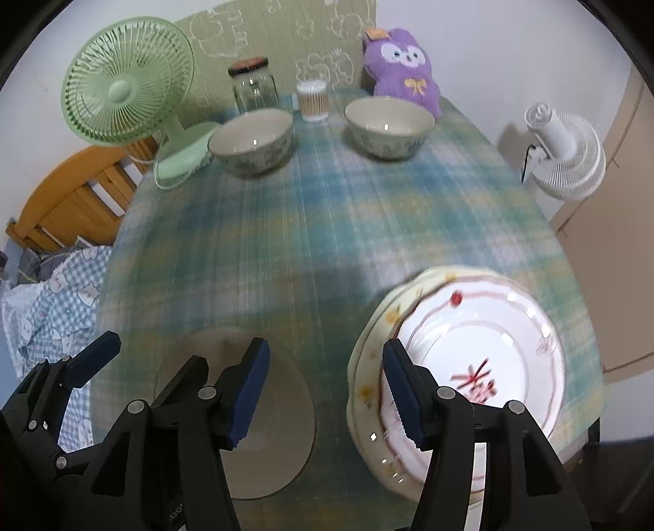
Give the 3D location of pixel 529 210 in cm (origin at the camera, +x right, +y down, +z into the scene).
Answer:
(31.1, -10.5, 28.1)

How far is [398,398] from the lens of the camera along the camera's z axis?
0.090 metres

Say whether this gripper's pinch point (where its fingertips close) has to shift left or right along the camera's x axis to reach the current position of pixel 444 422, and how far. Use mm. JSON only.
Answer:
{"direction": "right", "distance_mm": 35}

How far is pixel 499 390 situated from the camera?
0.166 metres

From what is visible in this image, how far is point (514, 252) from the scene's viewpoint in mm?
253

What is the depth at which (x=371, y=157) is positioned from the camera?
340 millimetres

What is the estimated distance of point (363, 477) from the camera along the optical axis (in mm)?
170

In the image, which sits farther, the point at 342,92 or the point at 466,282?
the point at 342,92

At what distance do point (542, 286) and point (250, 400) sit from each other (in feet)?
1.099

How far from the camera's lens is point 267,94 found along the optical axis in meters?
0.332

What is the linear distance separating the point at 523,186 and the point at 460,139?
0.142 m

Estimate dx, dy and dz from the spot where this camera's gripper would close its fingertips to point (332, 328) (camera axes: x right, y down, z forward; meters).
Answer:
(0.005, 0.009, 0.106)

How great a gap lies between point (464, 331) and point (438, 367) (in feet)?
0.129

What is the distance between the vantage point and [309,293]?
0.828 ft

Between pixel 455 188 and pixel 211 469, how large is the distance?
376mm

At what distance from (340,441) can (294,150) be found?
0.395 m

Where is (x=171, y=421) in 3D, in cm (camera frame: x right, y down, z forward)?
(-5.2, 4.8, 6.4)

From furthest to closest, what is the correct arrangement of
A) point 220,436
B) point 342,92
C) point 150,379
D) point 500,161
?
point 342,92 > point 500,161 > point 150,379 > point 220,436

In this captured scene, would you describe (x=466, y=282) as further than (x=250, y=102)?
No

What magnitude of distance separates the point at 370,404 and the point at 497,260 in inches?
8.82

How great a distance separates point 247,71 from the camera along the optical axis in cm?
28.7

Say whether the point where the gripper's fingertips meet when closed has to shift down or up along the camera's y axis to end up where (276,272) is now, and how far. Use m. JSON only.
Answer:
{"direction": "up", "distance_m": 0.045}

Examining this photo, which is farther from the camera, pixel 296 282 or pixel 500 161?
pixel 500 161

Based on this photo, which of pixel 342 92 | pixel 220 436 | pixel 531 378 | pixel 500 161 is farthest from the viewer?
pixel 342 92

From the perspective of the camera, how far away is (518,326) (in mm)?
175

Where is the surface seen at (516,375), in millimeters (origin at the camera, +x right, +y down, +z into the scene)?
(172, 86, 166)

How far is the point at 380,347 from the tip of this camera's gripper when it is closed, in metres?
0.068
